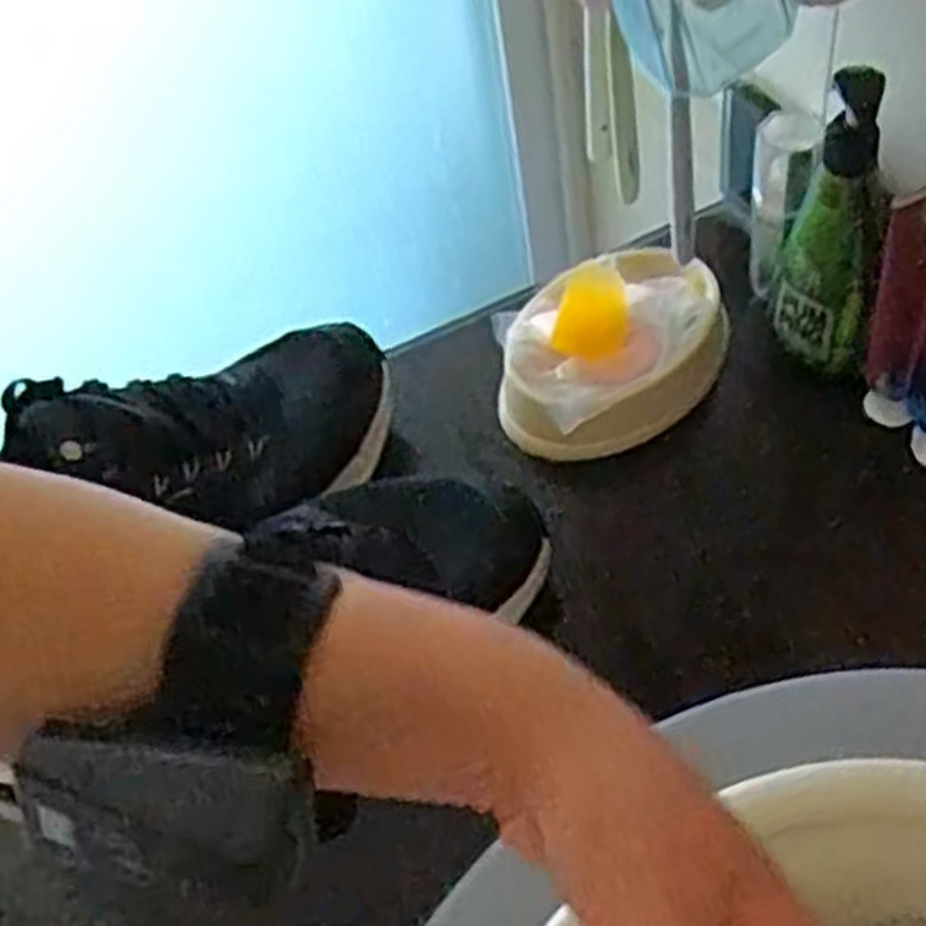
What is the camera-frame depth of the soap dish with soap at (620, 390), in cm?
61.4
